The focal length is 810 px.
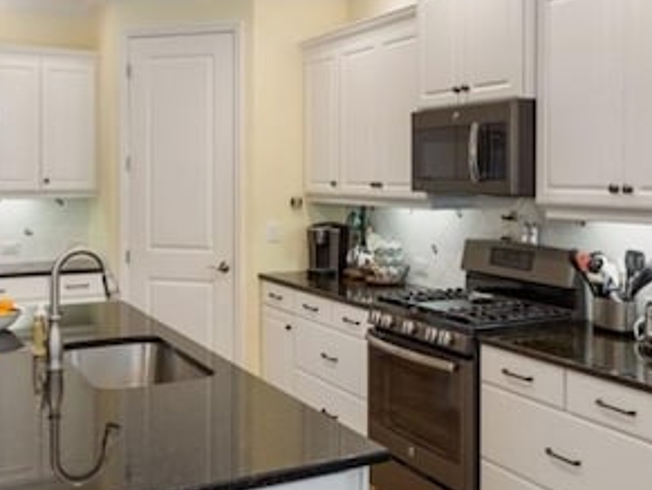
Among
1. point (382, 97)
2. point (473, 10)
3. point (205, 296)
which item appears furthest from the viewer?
point (205, 296)

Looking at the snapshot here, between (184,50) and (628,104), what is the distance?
3045 mm

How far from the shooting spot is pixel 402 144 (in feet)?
13.9

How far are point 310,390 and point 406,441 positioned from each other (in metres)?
1.04

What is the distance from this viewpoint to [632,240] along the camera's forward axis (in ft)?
10.9

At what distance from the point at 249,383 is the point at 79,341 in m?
0.95

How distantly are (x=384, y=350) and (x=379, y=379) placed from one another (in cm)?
16

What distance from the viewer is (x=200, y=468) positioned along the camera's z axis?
1708 mm

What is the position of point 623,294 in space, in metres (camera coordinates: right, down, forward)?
(1.18, 0.19, 3.27)

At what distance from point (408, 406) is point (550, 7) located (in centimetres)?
180

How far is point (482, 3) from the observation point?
3466mm

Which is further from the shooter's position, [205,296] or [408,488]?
[205,296]

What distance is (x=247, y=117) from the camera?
497cm

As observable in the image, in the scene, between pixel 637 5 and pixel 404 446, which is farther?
pixel 404 446

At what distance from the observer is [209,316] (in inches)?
204

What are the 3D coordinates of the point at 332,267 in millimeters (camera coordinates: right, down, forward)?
(38, 127, 5016)

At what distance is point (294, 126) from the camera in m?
5.11

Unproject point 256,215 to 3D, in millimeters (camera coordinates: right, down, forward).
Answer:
(-438, -191, 5039)

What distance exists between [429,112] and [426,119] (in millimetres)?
35

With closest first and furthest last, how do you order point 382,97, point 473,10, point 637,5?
1. point 637,5
2. point 473,10
3. point 382,97

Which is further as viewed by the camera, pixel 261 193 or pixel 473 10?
pixel 261 193

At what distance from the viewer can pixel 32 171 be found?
213 inches

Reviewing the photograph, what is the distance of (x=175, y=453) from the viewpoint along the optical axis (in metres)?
1.80
